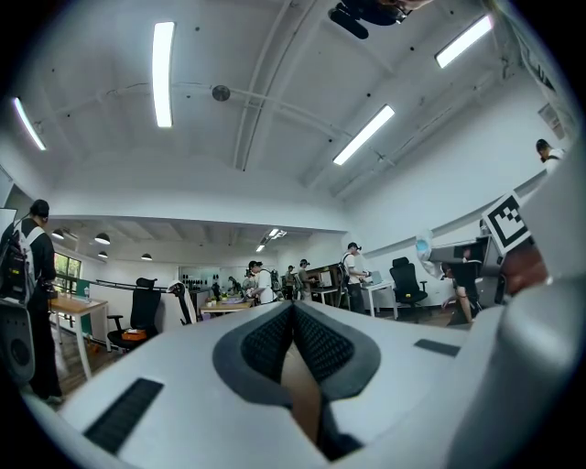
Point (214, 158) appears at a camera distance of 2.50 m.
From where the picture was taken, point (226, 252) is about 5.30 m away.
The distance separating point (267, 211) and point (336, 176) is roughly 1.96 m.
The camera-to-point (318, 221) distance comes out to 3.21 m.
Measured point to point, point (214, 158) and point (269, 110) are 1.58 m apart.
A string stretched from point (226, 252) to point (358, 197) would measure 5.14 m.
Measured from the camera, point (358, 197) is 3.46 m away.
